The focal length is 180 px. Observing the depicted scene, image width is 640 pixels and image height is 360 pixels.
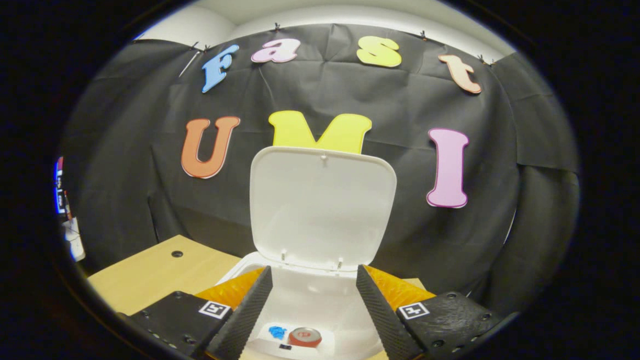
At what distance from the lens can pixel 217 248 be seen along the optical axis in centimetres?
62.4

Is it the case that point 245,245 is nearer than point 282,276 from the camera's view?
No

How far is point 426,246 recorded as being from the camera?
1.683 ft

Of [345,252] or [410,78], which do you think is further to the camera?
[410,78]

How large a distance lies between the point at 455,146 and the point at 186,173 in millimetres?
1079

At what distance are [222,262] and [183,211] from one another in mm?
346

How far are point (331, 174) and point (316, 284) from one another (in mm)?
203

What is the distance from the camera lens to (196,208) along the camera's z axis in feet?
2.020

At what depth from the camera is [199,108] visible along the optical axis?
62.7 cm

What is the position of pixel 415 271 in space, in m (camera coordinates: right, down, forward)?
(0.389, 0.406, 0.534)

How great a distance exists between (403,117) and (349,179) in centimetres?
46.4

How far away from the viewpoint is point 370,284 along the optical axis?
0.337 ft

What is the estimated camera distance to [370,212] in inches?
8.68

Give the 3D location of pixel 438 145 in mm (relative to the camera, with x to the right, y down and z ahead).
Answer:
(396, -141, 479)

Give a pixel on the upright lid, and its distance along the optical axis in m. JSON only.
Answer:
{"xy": [322, 205], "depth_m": 0.228}

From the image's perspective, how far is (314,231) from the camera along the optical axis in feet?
0.782

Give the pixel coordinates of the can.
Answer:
(305, 336)

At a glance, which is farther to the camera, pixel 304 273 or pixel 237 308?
pixel 304 273

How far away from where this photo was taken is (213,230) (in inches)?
24.19
